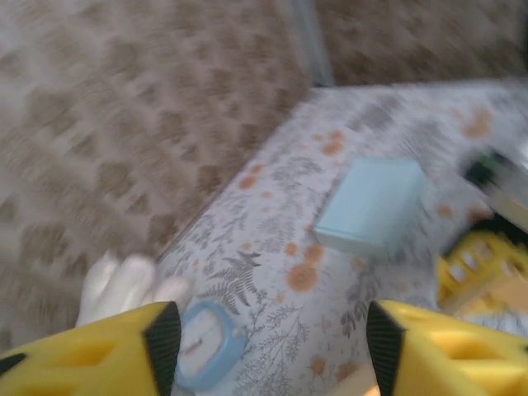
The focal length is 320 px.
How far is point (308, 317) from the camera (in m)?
0.41
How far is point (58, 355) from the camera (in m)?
0.06
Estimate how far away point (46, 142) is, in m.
0.46
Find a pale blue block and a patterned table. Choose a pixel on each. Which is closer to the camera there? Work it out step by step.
Pale blue block: at (371, 207), depth ≈ 43.4 cm
Patterned table: at (272, 214), depth ≈ 56.4 cm
Comparison: 43.4 < 56.4
Closer to the camera: pale blue block
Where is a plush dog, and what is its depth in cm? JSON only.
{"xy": [124, 285], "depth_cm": 39.8}
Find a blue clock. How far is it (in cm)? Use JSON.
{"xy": [207, 341], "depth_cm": 39.9}
